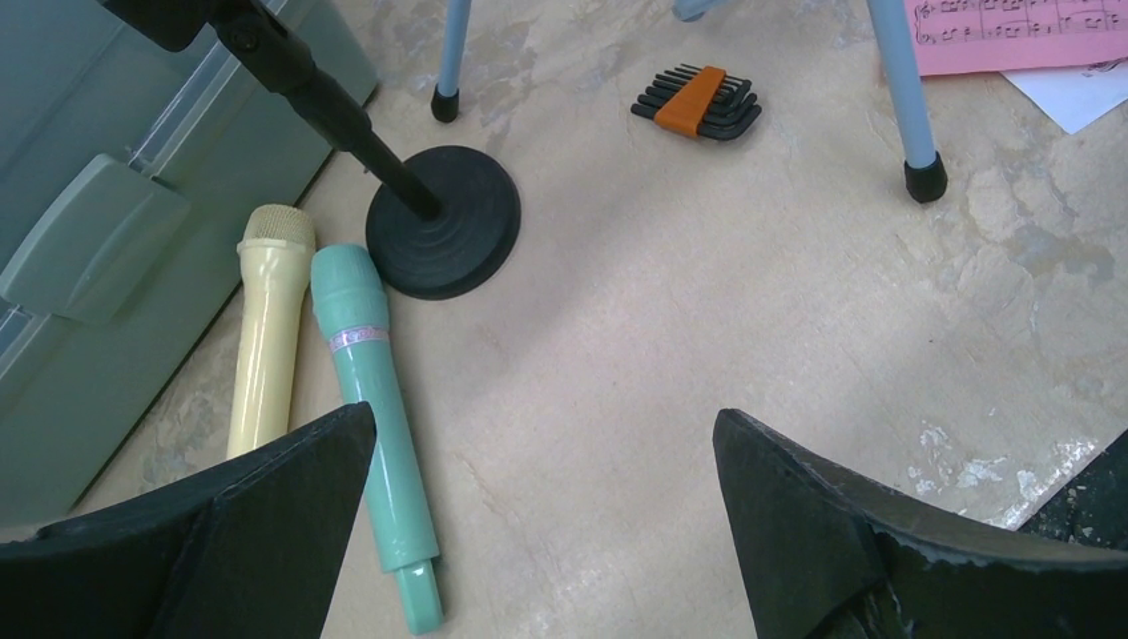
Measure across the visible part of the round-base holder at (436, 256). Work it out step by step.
Physical size: about 10.9 cm
Edge pixels: (387, 283), (499, 164)
Size in the image = sqrt((499 - 387)^2 + (283 - 164)^2) = 163 px
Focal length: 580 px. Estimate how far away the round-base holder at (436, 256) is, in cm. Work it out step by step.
Distance = focal length * physical size / size in the image = 580 * 10.9 / 163 = 38.8 cm
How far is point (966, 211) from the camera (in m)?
0.316
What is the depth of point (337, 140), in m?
0.285
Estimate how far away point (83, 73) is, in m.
0.288
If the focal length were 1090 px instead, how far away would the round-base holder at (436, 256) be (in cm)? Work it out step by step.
Distance = focal length * physical size / size in the image = 1090 * 10.9 / 163 = 72.9 cm
